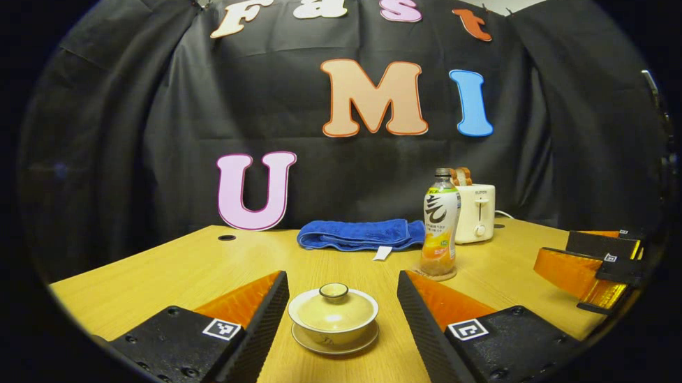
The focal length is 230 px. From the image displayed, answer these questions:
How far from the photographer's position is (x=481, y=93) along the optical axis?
2.486 ft

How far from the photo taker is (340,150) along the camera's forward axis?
786mm

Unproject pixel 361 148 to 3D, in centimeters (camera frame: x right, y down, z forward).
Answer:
(7.2, -17.5, 78.2)

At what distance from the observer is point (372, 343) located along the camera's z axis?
0.636 feet

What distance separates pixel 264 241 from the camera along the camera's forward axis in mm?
606

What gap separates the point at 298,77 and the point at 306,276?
0.78m

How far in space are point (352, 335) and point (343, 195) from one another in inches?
25.88

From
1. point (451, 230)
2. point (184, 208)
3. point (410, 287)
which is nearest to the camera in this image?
point (410, 287)

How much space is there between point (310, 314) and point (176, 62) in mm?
1252

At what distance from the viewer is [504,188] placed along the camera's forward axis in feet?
2.61

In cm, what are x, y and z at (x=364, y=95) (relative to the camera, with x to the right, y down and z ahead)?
(8.6, -39.4, 74.1)

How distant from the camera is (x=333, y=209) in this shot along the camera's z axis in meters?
0.82

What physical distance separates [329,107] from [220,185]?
0.54m

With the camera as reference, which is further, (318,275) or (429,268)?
(318,275)

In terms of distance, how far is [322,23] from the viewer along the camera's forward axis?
2.417 ft

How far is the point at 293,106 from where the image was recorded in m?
0.78

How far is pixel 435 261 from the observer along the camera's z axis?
0.35m

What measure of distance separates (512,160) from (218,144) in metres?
1.27

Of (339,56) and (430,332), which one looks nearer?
(430,332)

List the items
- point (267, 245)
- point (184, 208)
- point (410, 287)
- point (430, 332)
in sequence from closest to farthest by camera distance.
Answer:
point (430, 332) → point (410, 287) → point (267, 245) → point (184, 208)

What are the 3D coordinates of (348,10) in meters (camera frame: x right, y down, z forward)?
(0.033, -0.981, 0.728)

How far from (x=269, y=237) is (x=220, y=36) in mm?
1136
